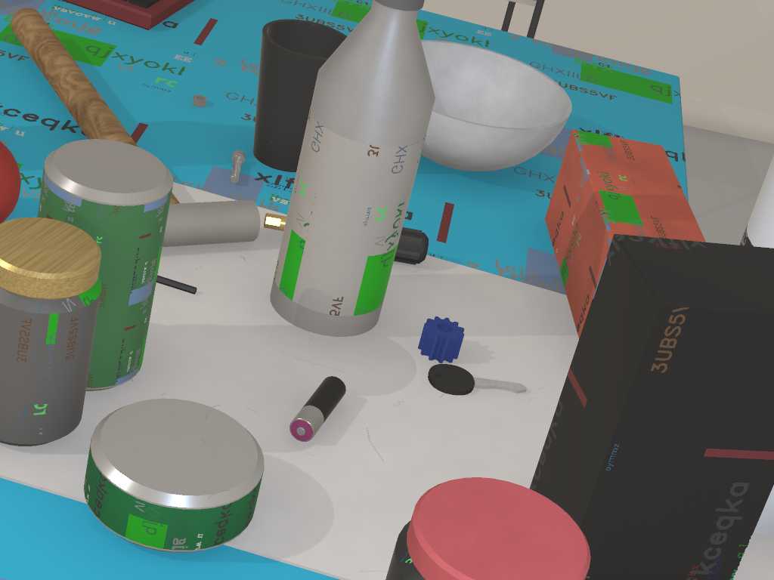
Estimate the real-world distance between the key seen at <465, 381> and the spot at <35, 269>. In millimeters, please.
291
Would you say the spot at <148, 503> or the nut seen at <199, 100> is farther from the camera?
nut seen at <199, 100>
So how far away from us is the can seen at <173, 475> in this picture, in millimeters?
767
In this photo, does the spot at <149, 230> lie less than 490 millimetres from the point the shot was taken from?
No
In this picture, how far from the camera is the gear seen at <441, 340>, in millimeters?
966
how far away is the key seen at <465, 381> from the camera in this shot
In millimeters, please.
954
Please estimate how far the gear seen at <441, 340> lies from the nut seen at <199, 100>. In millimeters, please.
339
